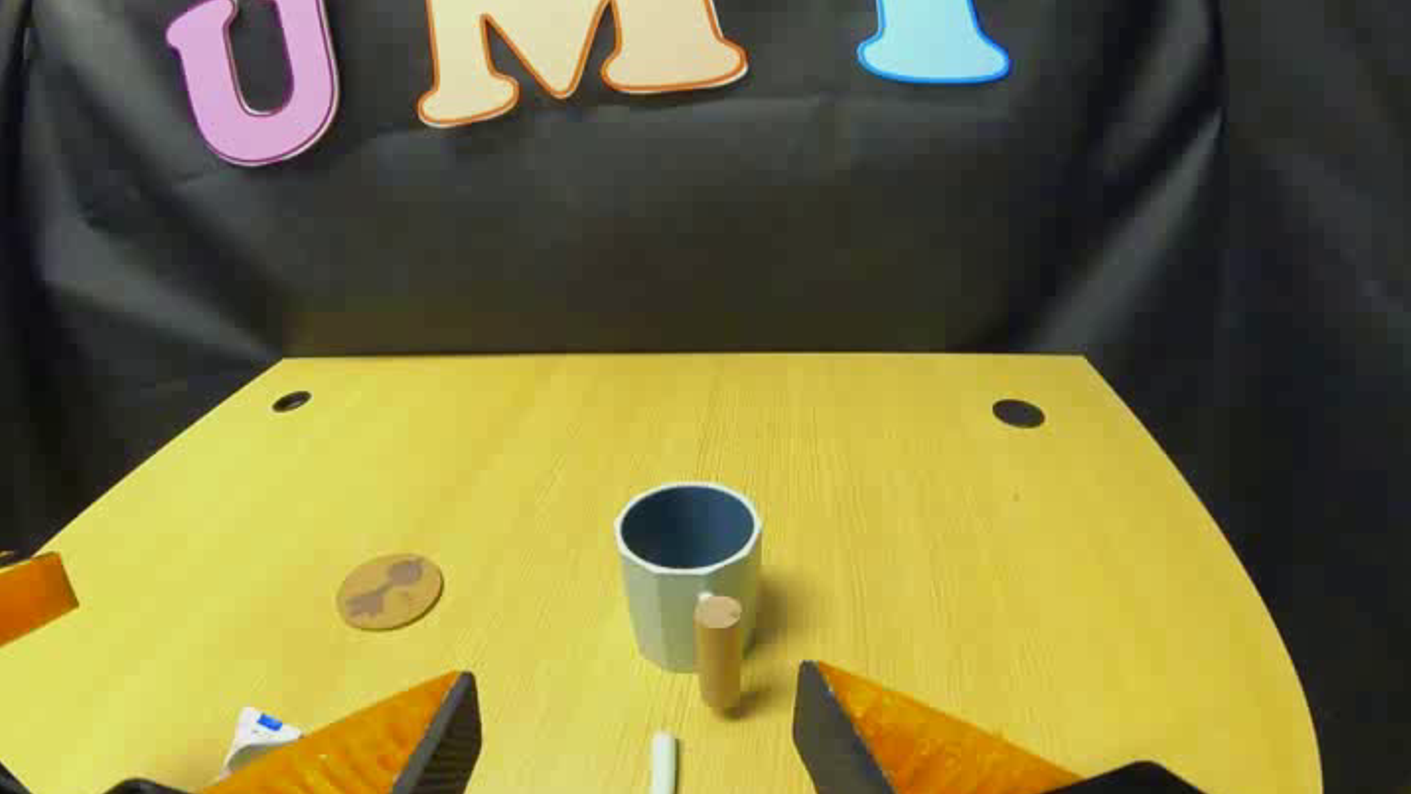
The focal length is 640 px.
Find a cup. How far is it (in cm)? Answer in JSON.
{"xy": [685, 532], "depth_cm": 38.6}
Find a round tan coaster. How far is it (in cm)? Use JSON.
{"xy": [387, 591], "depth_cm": 43.5}
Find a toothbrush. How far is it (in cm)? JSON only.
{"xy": [660, 773], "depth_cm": 28.4}
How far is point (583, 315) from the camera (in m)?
0.757
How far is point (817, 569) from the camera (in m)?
0.414
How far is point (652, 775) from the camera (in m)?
0.285
